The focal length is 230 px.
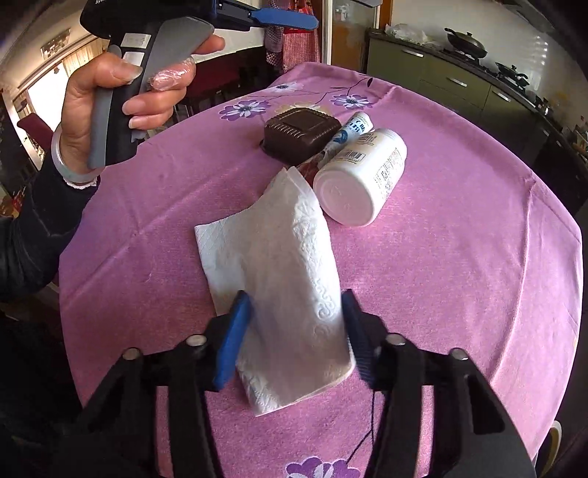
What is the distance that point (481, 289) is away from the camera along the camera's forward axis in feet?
0.389

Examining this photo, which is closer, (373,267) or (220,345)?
(220,345)

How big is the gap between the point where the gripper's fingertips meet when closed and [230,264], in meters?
0.044

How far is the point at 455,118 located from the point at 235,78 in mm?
1567

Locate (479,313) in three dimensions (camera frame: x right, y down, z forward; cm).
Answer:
(12.7, 4.8, 10.9)

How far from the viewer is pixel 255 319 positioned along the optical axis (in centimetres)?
11.2

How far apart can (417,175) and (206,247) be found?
0.623ft

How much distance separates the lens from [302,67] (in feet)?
1.159

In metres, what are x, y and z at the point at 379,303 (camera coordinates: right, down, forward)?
(0.051, 0.035, 0.121)

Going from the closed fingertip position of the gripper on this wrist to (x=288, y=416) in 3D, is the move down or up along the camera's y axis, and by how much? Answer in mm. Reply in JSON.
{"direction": "down", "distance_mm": 51}

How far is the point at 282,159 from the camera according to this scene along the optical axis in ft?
0.633

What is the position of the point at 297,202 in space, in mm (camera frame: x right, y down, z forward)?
(3, -20, 113)

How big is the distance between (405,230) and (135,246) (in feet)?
0.678

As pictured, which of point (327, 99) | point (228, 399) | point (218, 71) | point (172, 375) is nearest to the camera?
point (172, 375)

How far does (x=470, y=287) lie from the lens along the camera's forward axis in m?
0.120

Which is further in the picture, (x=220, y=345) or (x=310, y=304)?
(x=310, y=304)

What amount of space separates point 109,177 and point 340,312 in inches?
11.84

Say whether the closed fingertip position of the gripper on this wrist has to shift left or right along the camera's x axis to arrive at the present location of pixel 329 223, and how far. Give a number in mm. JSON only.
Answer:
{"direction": "right", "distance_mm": 24}

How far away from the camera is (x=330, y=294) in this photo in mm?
99

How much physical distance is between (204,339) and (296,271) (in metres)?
0.051

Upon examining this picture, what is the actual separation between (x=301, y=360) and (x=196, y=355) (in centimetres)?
5.0

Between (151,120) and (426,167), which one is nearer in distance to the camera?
(151,120)

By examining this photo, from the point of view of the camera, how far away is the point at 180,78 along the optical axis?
0.322 ft

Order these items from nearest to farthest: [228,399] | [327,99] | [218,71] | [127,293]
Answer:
[228,399] < [127,293] < [327,99] < [218,71]

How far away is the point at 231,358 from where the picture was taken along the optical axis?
78 mm

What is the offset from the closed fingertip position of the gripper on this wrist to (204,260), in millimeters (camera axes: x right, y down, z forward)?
(-58, -25, 9)

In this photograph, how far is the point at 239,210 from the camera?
163 millimetres
